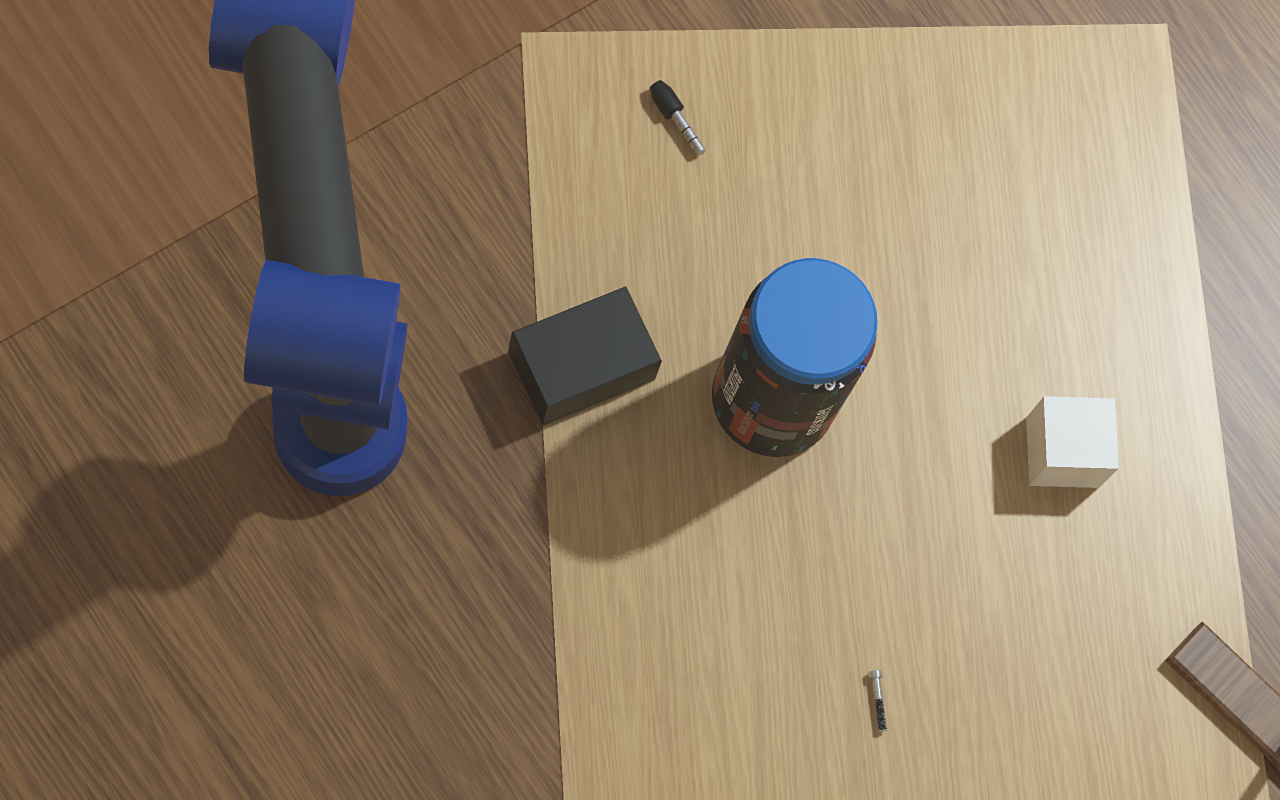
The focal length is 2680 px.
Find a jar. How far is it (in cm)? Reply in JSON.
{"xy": [794, 357], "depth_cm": 139.5}
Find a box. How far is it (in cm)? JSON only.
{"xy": [584, 355], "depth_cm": 149.9}
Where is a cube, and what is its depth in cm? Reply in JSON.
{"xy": [1072, 442], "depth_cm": 150.9}
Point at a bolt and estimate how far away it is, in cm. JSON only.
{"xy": [878, 698], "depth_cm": 149.0}
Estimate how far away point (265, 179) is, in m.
1.23
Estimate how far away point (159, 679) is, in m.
1.46
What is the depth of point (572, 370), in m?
1.50
